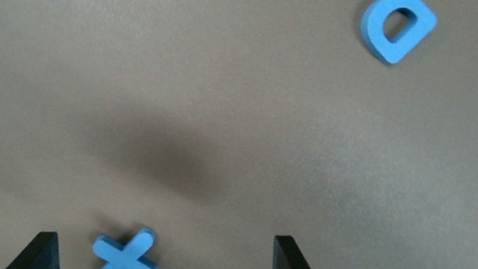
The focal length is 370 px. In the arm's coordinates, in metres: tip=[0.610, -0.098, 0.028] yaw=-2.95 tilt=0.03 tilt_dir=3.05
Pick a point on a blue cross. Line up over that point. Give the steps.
Blue cross: pixel (124, 260)
Going straight down, the gripper lands at: (168, 224)
Gap right in the image ≈ -0.024 m
Gap up in the image ≈ -0.017 m
Image right, in the arm's axes = (cos(yaw), sin(yaw)) = (cos(-2.95), sin(-2.95)) = (-0.982, -0.190)
Image up, in the arm's axes = (-sin(yaw), cos(yaw)) = (0.190, -0.982)
Move = gap right × image right + gap up × image up = -0.024 × (-0.982, -0.190) + (-0.017) × (0.190, -0.982) = (0.020, 0.021) m
Target = tip + move = (0.610, -0.098) + (0.020, 0.021) = (0.630, -0.077) m
Length of the move = √(0.020² + 0.021²) = 0.029 m
Lined up before moving (within 0.02 m)? 0.029 ≥ 0.02, so no
